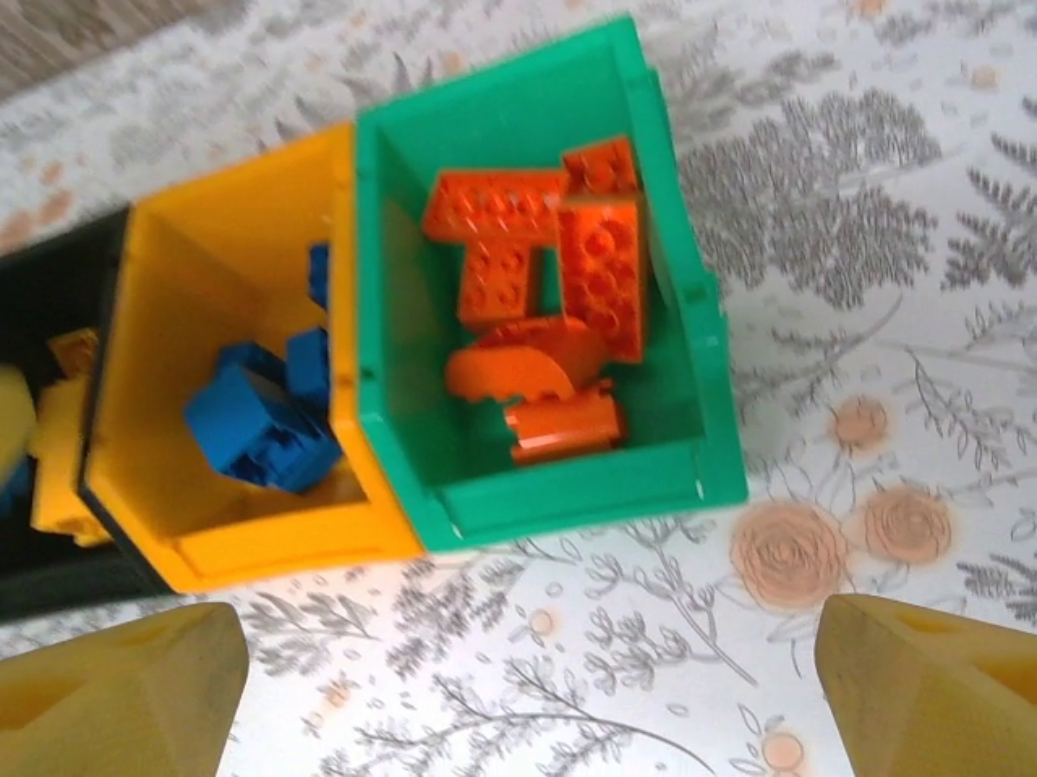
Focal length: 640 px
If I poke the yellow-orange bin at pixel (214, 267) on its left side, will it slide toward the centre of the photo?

Yes

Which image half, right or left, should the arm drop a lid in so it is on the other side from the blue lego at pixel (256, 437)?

Right

